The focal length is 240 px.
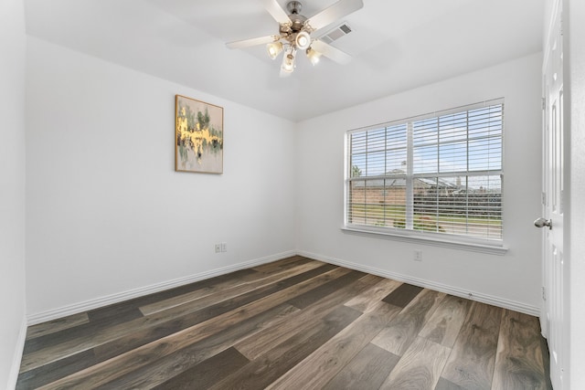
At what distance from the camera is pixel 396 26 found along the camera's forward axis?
7.70ft

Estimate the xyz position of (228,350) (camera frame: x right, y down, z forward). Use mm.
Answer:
(-461, 1127, 1767)

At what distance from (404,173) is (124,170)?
3.30 meters

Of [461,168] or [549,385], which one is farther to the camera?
[461,168]

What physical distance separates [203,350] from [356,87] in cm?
333

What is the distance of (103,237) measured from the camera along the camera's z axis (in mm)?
2438

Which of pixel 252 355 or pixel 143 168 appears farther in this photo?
pixel 143 168

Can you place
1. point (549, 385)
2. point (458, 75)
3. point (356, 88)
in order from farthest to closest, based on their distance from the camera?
point (356, 88) → point (458, 75) → point (549, 385)

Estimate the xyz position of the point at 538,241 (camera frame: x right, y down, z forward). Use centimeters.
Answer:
(227, 43, 225)

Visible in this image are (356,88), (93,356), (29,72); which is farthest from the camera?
(356,88)

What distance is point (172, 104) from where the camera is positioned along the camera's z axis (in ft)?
9.46

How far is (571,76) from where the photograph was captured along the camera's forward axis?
87cm

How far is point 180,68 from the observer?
2764 mm

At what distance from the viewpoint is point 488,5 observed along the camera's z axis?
2.02 metres

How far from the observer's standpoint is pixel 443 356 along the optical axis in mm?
1705

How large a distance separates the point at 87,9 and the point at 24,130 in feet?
3.71

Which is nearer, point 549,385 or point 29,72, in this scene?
point 549,385

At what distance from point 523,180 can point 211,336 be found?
3134mm

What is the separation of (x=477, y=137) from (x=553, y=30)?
138 centimetres

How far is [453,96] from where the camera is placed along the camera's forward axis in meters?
2.74

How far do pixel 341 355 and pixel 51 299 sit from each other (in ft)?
8.30

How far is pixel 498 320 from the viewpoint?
7.13 ft

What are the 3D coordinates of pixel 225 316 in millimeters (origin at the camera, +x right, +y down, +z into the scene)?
(-618, 1118, 2240)
